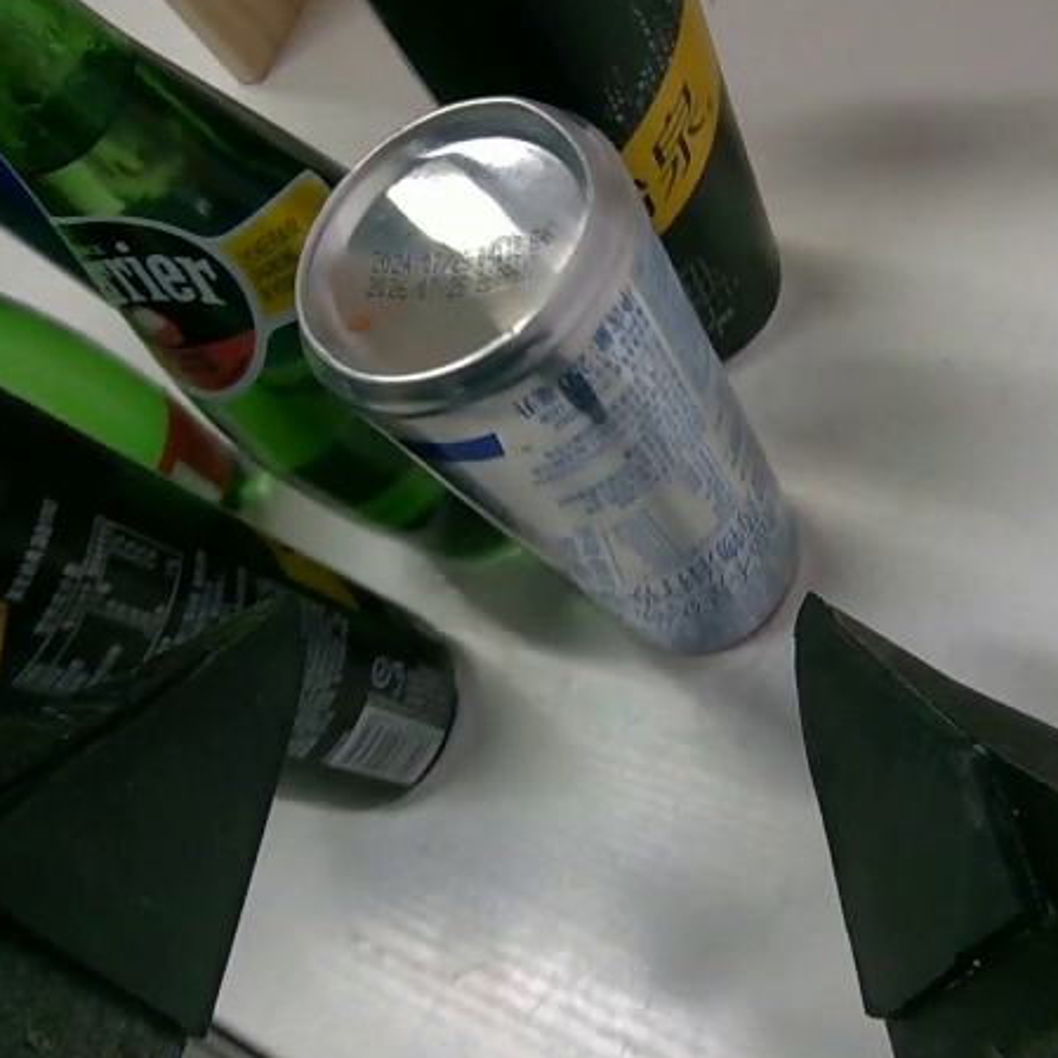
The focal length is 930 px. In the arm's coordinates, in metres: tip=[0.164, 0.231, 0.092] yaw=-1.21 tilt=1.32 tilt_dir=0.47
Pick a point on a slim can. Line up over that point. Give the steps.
Slim can: at (559, 378)
Where the gripper would land: (705, 727)
Error right in the picture ≈ 0.019 m (as if seen from straight overhead; perspective puts the point's pixel left of the landing spot)
Error up in the picture ≈ 0.024 m
Picture right, in the arm's axes = (cos(yaw), sin(yaw)) = (cos(-1.21), sin(-1.21)) = (0.353, -0.936)
Picture up, in the arm's axes = (-sin(yaw), cos(yaw)) = (0.936, 0.353)
Move = error right × picture right + error up × picture up = 0.019 × (0.353, -0.936) + 0.024 × (0.936, 0.353) = (0.029, -0.009) m
Target = tip + move = (0.164, 0.231) + (0.029, -0.009) = (0.193, 0.222) m
Distance to move = √(0.029² + (-0.009)²) = 0.030 m
Lined up to begin with (within 0.02 m)? 0.030 ≥ 0.02, so no
